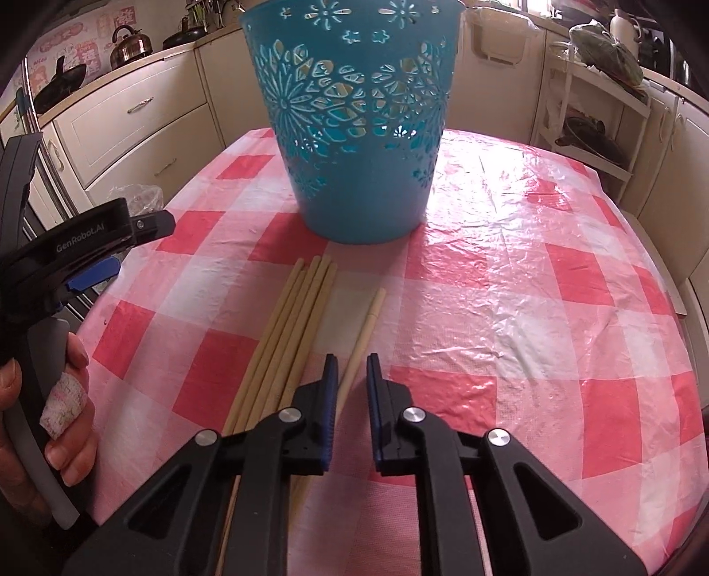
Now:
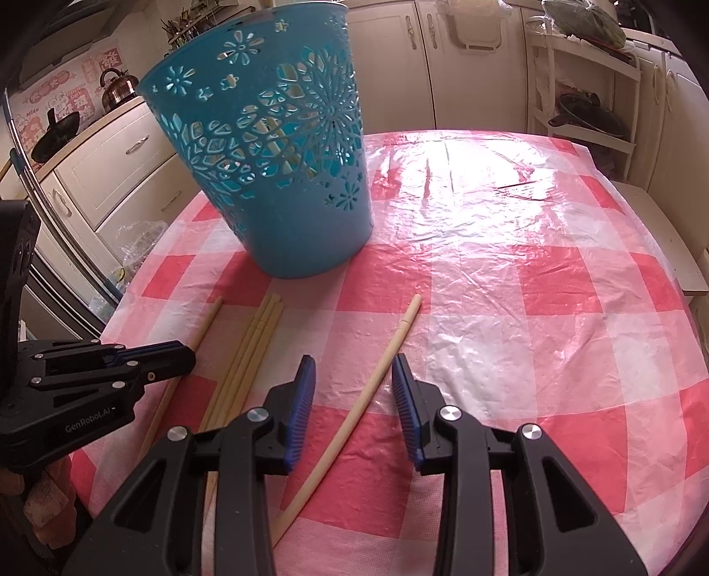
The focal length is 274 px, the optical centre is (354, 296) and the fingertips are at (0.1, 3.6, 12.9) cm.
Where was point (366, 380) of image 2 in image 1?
[445, 344]
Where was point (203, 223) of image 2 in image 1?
[230, 182]
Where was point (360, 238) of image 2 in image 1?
[421, 216]
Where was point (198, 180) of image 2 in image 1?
[287, 122]
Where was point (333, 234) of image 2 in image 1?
[407, 206]
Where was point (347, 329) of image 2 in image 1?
[419, 296]
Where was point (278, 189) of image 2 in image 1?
[381, 151]
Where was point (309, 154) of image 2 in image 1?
[418, 127]
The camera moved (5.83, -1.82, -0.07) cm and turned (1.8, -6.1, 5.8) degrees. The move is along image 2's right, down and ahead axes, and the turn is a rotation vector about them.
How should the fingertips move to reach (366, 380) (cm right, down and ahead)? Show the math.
Match in image 1: (445, 344)
Lens distortion: small
With the camera's turn undone = (445, 344) rotated by (-1.8, 6.1, -5.8) degrees = (484, 344)
Disparity in x = 484 - 366 = 118 px
Pixels from centre = 484 - 354 = 130 px
Depth = (focal length * move right - pixels from centre * move ahead) / disparity = (274 * 5.83 - 130 * (-0.07)) / 118 = (1597.42 - (-9.1)) / 118 = 1606.52 / 118 = 13.6 cm
Right of the camera = (x - centre x) * depth / focal length = (366 - 354) * 13.6 / 274 = 0.6 cm
Down from the camera = (y - centre y) * depth / focal length = (380 - 296) * 13.6 / 274 = 4.2 cm
From the fingertips = (right, down, depth) - fingertips = (0.6, 4.2, 13.6) - (0.1, 3.6, 12.9) = (0.5, 0.6, 0.7) cm
Is that point where the fingertips would close? yes
